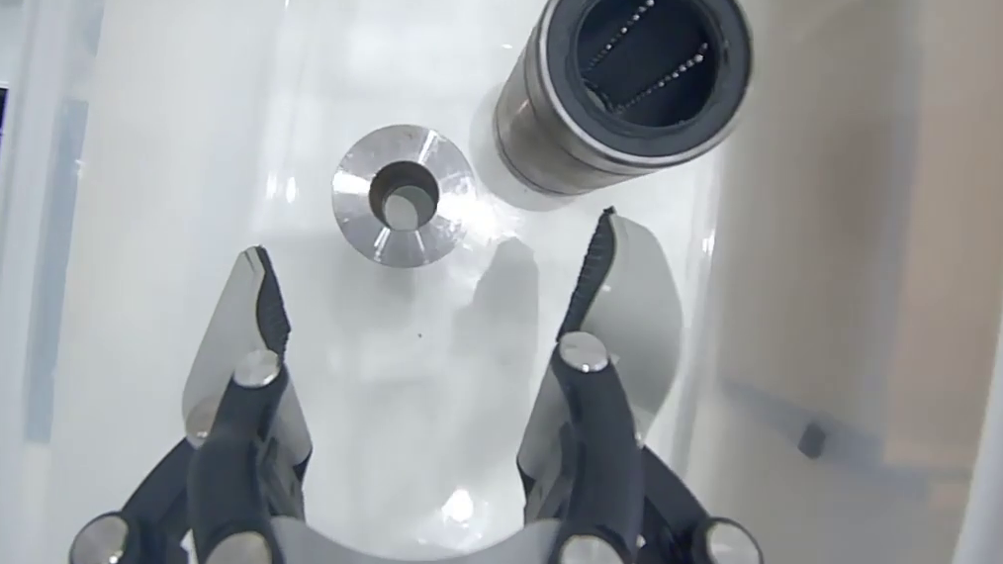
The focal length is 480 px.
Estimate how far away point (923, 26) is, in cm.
10.4
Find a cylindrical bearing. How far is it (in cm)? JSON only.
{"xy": [631, 73], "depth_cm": 13.4}
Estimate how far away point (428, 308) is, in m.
0.172
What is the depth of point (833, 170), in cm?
12.8
